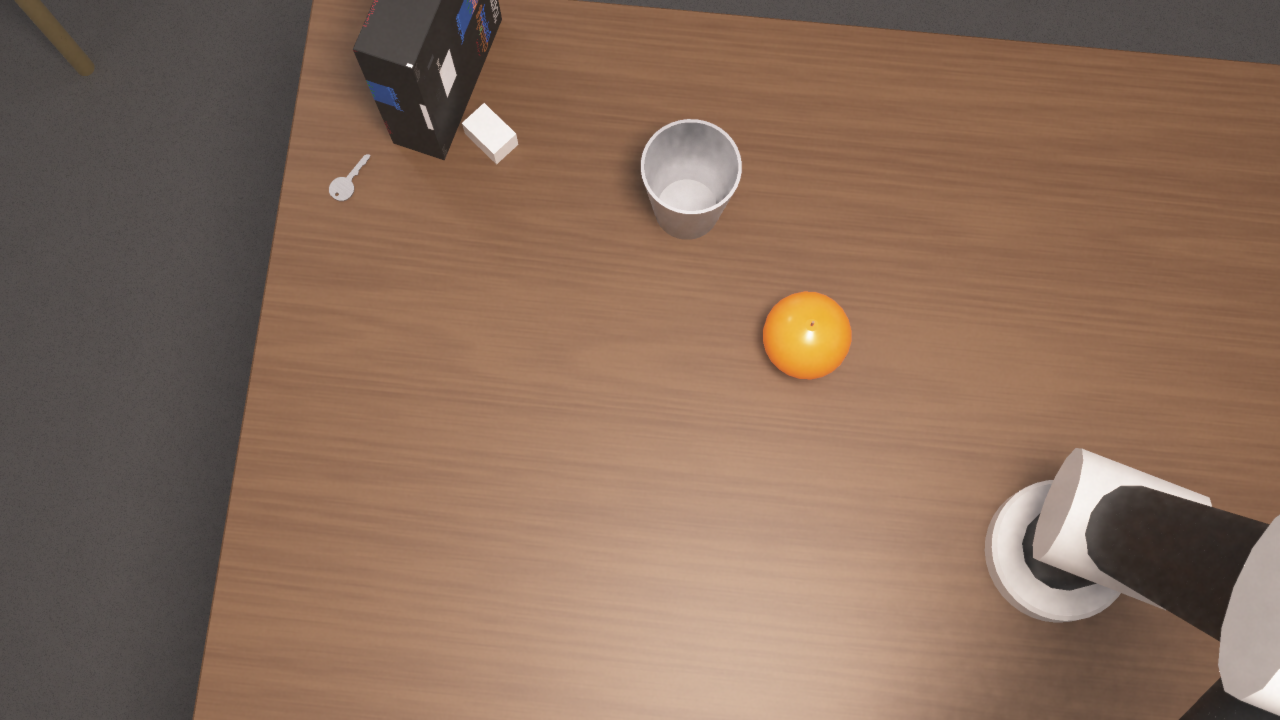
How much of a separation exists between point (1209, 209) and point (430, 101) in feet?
2.499

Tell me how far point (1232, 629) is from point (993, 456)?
2.158 ft

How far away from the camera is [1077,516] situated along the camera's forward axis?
3.598 ft

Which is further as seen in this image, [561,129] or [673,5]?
[673,5]

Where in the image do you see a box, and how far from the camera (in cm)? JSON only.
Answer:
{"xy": [425, 65], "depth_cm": 124.5}

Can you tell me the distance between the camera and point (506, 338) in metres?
1.373

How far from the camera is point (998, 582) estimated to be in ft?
4.262

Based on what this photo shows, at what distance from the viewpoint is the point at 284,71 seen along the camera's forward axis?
2229mm

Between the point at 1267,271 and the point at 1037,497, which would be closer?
the point at 1037,497

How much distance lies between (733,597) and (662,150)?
0.419 m

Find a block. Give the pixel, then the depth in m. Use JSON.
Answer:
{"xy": [490, 133], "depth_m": 1.393}

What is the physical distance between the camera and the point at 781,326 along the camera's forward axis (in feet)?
4.285

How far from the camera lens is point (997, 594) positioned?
1317mm

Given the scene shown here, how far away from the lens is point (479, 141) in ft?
4.579

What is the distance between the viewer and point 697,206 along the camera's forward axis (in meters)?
1.400

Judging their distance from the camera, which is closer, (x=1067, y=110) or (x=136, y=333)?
(x=1067, y=110)

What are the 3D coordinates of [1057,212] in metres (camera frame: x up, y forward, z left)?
(0.145, 1.404, -0.410)

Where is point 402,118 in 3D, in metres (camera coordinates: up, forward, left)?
(0.226, 1.339, 0.222)

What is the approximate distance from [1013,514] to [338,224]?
697 mm
